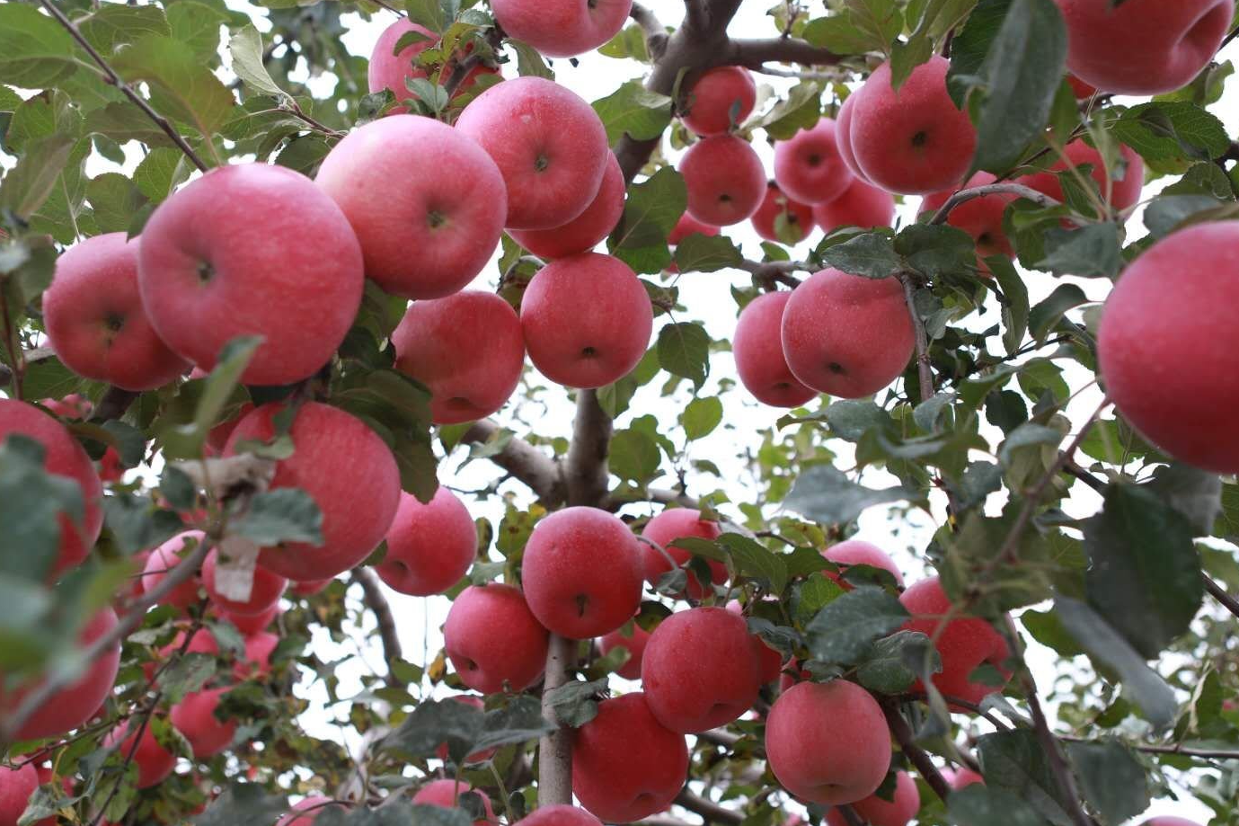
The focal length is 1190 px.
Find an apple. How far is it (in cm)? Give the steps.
Location: (251, 270)
Edges: (146, 225), (356, 315)
Size in pixels = sqrt((356 - 146)^2 + (315 - 225)^2) = 228 px
Physical size ≈ 8.3 cm
Depth = focal length * physical size / size in pixels = 1190 * 8.3 / 228 = 43.3 cm
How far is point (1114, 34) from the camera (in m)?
0.499
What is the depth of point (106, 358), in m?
0.488
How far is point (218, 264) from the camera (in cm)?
42.7
